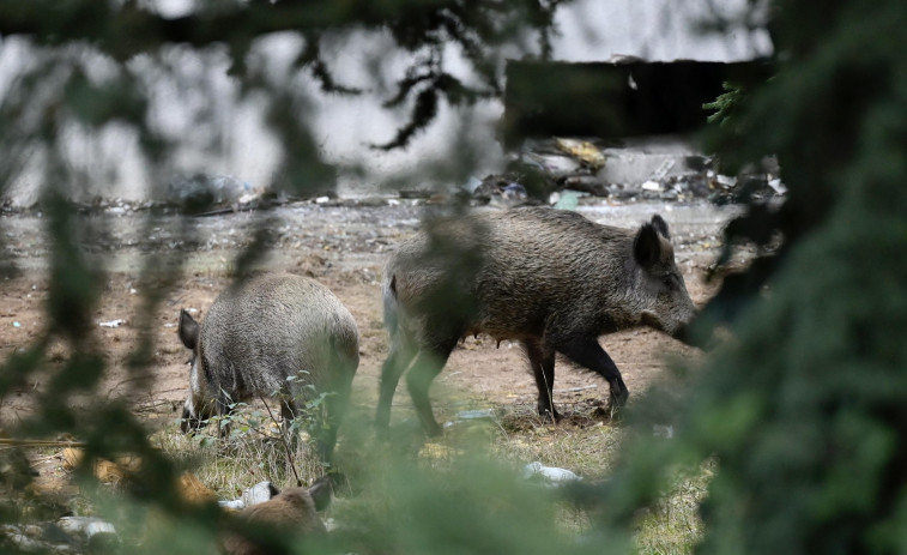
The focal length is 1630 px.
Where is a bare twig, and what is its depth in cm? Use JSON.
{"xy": [285, 445], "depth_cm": 494.8}
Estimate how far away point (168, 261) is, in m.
2.486
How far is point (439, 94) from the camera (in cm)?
241.6
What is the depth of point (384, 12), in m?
2.353
